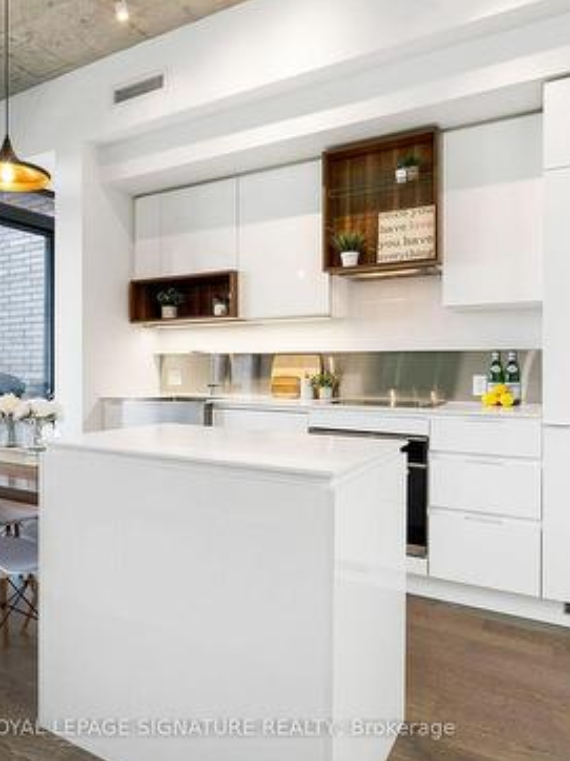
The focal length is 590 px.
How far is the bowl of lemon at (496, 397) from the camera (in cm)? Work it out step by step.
Opposite edges: (481, 398), (516, 398)
Physical span ≈ 19.6 cm
Span in pixels = 516 - 481 = 35 px
Depth = focal length · physical span / span in pixels = 590 · 19.6 / 35 = 330.4 cm
